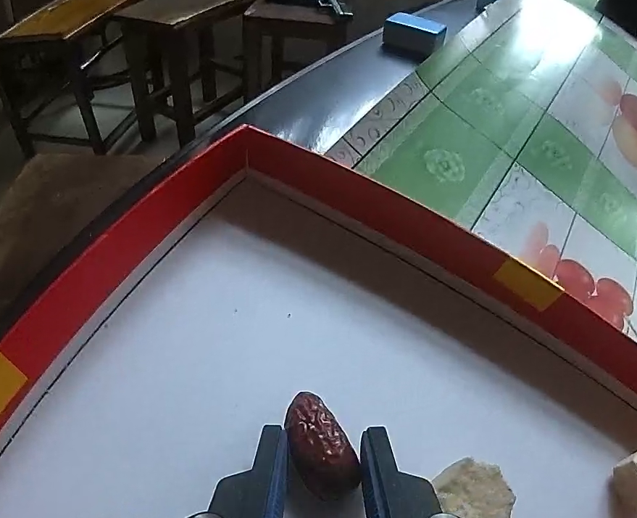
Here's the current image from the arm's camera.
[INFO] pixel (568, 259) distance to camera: 20.2 cm
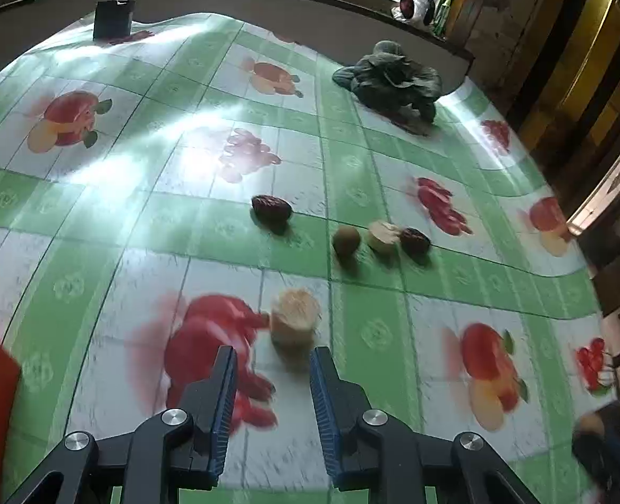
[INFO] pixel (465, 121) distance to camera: 52.7 cm
